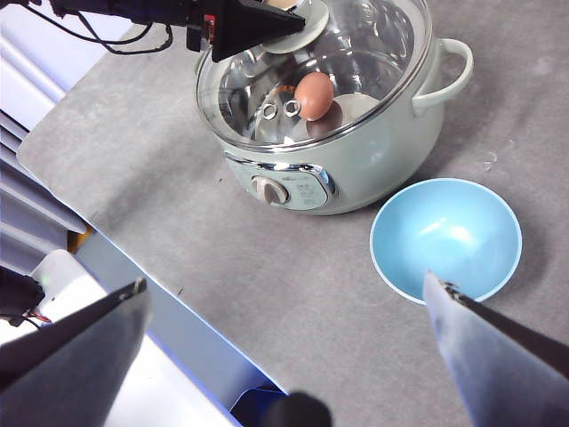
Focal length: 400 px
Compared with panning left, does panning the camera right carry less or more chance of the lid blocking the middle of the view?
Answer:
More.
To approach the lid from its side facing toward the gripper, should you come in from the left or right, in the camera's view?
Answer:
Left.
